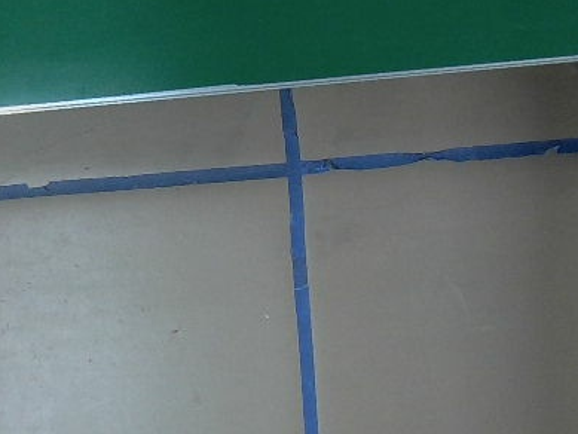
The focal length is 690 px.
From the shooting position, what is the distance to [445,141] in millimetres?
487

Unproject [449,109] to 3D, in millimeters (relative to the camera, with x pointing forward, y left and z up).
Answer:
(486, -110, 74)

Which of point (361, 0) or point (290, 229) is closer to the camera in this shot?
point (361, 0)

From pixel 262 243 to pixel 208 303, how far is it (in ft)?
0.193

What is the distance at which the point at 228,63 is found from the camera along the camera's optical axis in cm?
41.2

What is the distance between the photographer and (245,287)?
1.614ft

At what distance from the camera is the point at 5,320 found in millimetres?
493

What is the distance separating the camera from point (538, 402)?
1.625ft

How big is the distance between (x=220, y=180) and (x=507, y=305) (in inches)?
8.76

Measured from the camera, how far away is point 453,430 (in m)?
0.497

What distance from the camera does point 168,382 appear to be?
0.495 metres

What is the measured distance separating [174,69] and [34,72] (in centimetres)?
8.4

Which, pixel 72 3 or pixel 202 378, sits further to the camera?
pixel 202 378

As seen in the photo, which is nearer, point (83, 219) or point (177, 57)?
point (177, 57)

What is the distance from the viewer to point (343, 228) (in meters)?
0.490

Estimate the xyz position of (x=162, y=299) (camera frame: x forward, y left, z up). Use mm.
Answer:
(493, 92, -60)

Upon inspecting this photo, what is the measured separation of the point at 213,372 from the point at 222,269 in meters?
0.076

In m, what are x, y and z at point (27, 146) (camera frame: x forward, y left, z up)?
(0.487, 0.186, 0.050)

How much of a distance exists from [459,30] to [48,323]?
13.46 inches

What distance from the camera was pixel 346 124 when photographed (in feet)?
1.596

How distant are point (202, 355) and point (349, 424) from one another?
0.119 m
